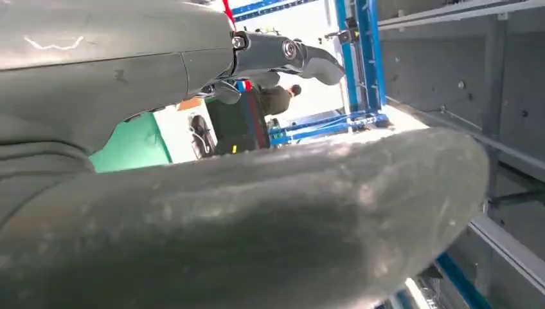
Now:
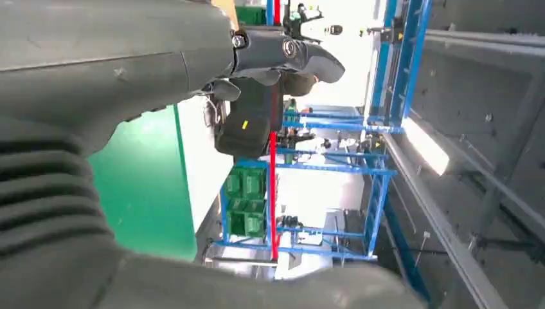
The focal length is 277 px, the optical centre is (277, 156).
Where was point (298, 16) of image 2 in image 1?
hidden
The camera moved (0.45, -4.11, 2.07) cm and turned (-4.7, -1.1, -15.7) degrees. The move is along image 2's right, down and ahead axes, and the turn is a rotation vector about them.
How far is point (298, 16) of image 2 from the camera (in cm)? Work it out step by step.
Same point in image 1: hidden, so can't triangulate
Estimated depth ≈ 429.6 cm
